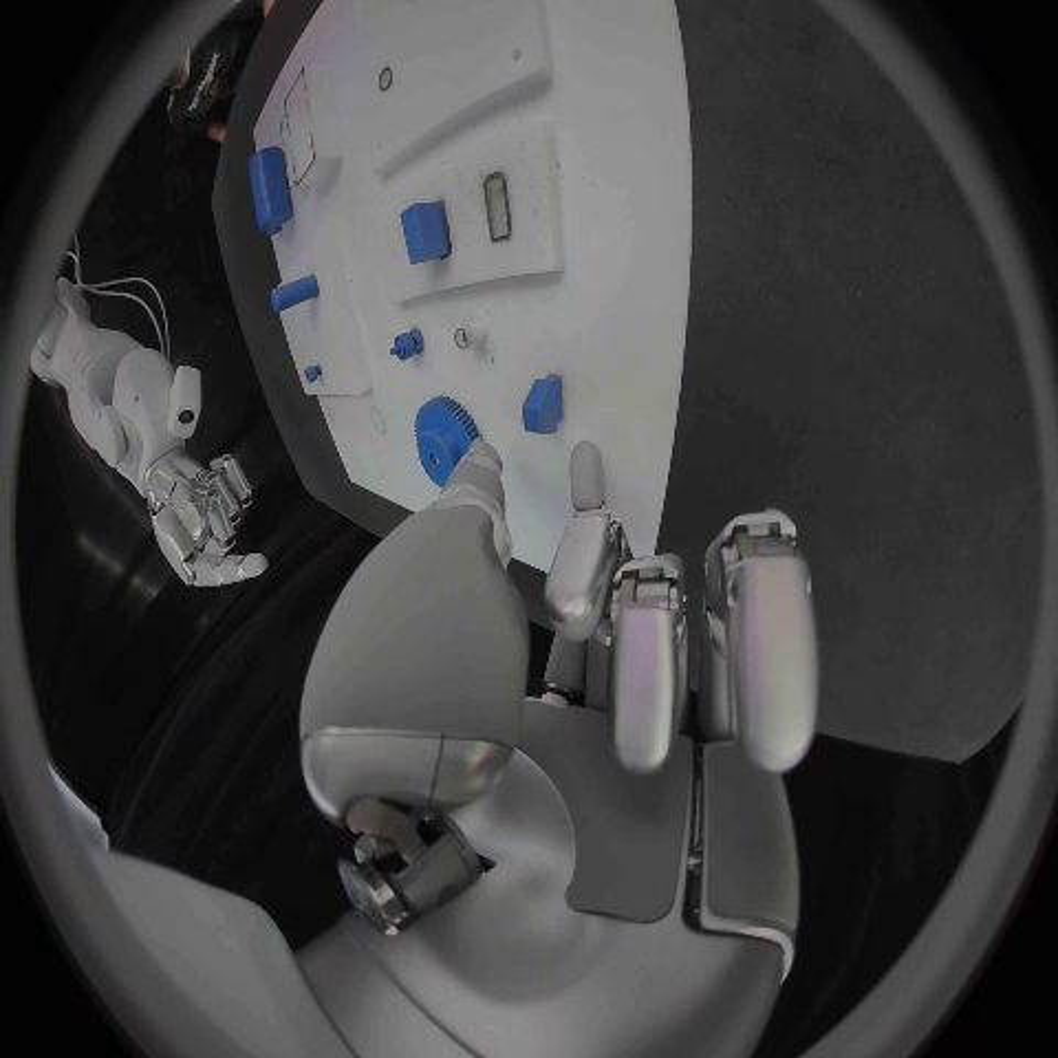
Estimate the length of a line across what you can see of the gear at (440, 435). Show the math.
Real size ≈ 4.6 cm
Edge pixels: (421, 462), (461, 407)
Size in pixels = √((461 − 421)² + (462 − 407)²) = 68 px
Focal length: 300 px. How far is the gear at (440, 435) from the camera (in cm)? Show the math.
Distance from the camera = focal length × real size ÷ size in pixels = 300 × 4.6 ÷ 68 = 20.3 cm
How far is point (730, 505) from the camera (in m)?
0.133
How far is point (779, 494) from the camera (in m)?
0.114
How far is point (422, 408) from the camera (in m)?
0.195
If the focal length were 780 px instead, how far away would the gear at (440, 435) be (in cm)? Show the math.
Distance from the camera = focal length × real size ÷ size in pixels = 780 × 4.6 ÷ 68 = 52.8 cm
